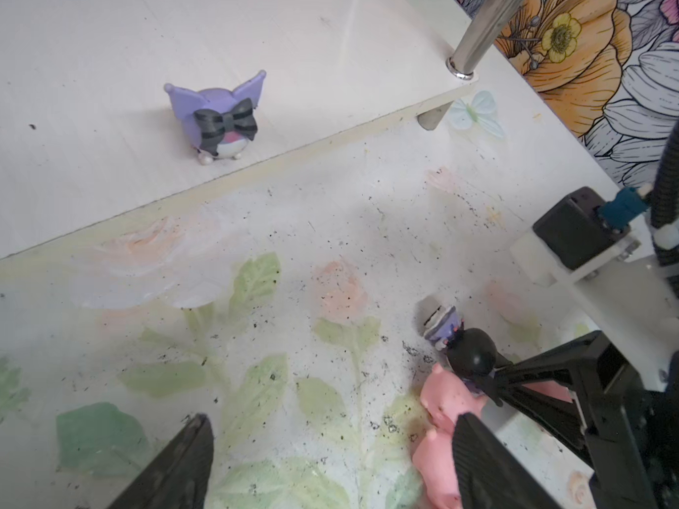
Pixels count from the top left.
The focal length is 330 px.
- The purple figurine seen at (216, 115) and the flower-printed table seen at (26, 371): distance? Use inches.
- 6.4 in.
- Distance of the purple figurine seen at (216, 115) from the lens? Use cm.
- 15.9 cm.
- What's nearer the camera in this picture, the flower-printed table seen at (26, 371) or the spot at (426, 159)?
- The flower-printed table seen at (26, 371).
